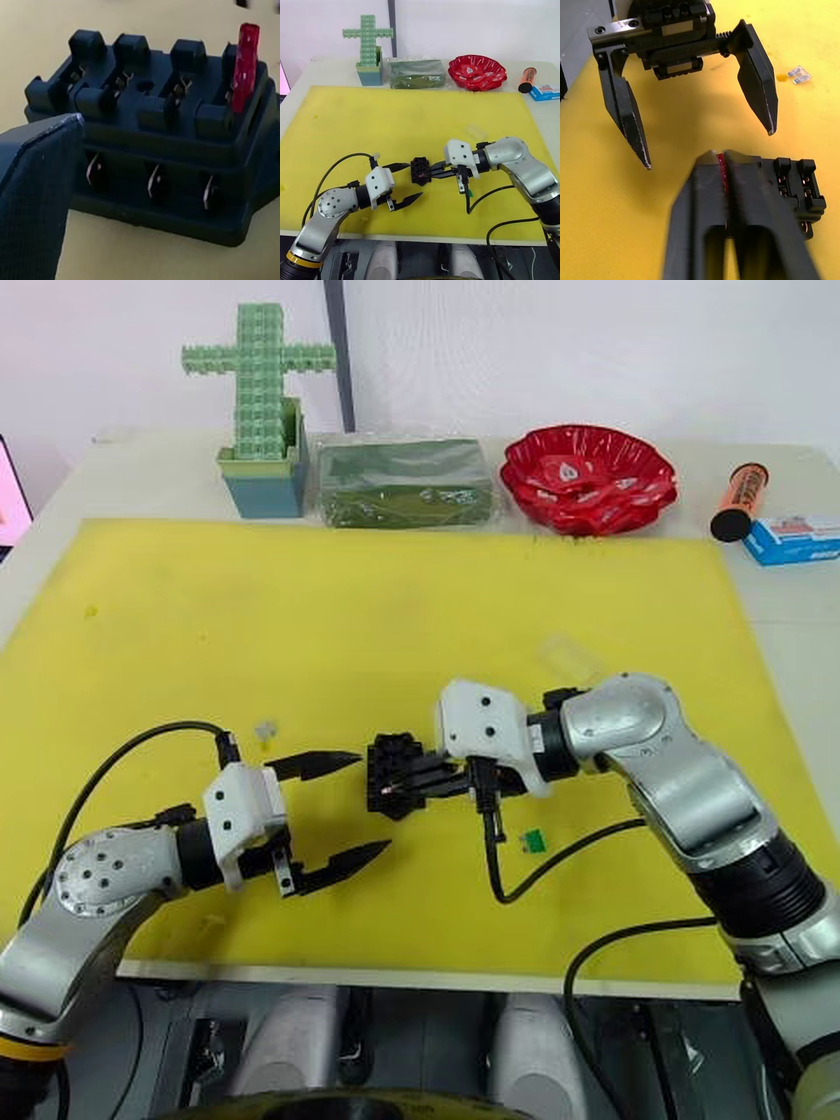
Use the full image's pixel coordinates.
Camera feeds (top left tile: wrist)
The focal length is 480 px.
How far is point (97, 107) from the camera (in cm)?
12.8
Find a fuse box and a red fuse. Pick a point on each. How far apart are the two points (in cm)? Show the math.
Fuse box: pixel (158, 141), depth ~ 12.4 cm
Red fuse: pixel (245, 62), depth ~ 12.2 cm
Gap across the image ~ 3.0 cm
Depth gap = 12.4 - 12.2 = 0.2 cm
Distance = sqrt(gap across the image**2 + depth gap**2) = sqrt(3.0**2 + 0.2**2) = 3.0 cm
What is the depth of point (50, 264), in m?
0.081
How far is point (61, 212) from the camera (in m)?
0.087
